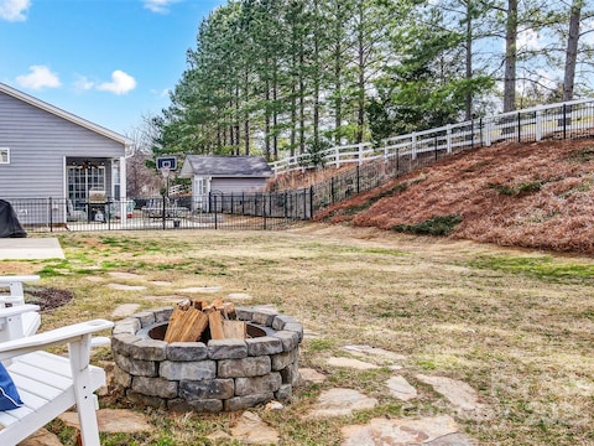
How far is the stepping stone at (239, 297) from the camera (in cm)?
580.7
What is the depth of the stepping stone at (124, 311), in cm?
501.2
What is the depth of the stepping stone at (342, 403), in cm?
294.3
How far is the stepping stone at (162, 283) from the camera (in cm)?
670.7
